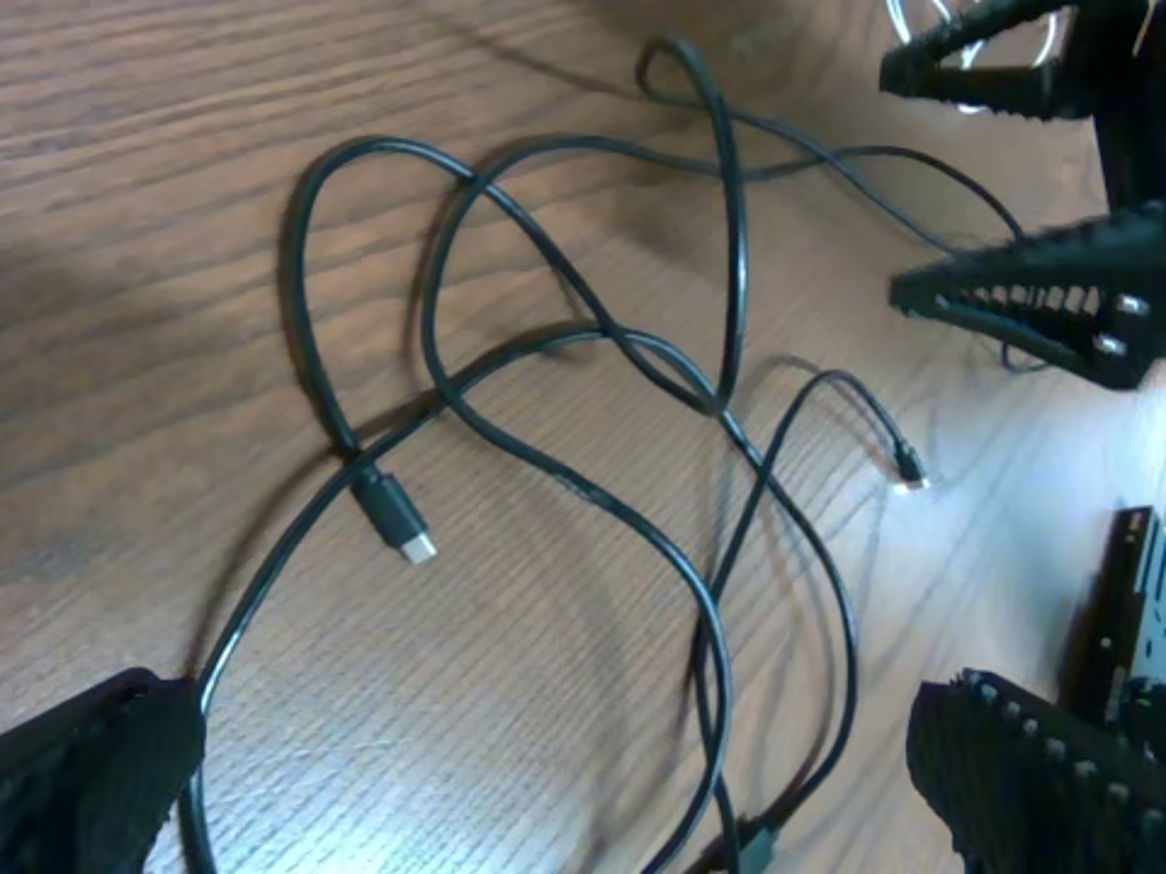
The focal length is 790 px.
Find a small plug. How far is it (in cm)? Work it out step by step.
Pixel: (397, 520)
Edges: (365, 471), (423, 561)
Apparent span = √((423 - 365)² + (561 - 471)²) = 107 px
Real span ≈ 3.1 cm
Distance = focal length · real span / apparent span = 790 · 3.1 / 107 = 22.9 cm
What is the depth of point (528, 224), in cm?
28.8
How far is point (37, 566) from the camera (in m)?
0.176
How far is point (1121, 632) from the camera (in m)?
0.498
